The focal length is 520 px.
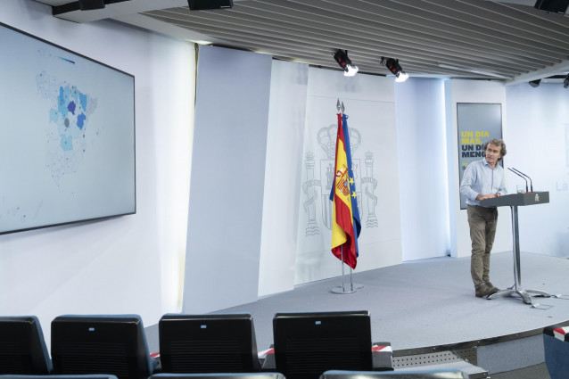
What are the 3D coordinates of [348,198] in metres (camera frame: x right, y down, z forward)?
(0.73, 0.10, 5.96)

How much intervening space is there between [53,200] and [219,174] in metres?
2.18

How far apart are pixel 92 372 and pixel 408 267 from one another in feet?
19.2

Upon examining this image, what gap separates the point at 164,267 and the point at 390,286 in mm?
2703

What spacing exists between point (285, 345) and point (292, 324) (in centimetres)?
10

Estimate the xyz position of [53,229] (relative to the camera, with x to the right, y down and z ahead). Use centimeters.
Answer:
(-166, 29, 375)

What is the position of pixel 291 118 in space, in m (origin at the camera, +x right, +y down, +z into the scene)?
(0.08, -0.88, 6.45)

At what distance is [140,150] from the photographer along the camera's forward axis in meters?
4.88

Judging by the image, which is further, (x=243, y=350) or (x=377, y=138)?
(x=377, y=138)

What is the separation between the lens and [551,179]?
9281mm

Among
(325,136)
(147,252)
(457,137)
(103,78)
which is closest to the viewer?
(103,78)

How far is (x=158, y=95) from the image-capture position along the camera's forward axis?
5.11 meters

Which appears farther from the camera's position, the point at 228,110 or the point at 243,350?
the point at 228,110

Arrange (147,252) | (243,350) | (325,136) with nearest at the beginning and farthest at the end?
(243,350)
(147,252)
(325,136)

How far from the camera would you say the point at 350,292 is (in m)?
6.00

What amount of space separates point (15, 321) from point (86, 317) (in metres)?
0.27

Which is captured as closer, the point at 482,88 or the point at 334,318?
the point at 334,318

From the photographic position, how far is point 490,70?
782 centimetres

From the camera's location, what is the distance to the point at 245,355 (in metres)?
2.20

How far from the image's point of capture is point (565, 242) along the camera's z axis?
938 cm

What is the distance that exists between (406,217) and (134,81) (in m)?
4.93

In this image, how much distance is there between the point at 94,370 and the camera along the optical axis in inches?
86.4

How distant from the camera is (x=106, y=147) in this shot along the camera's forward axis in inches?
163
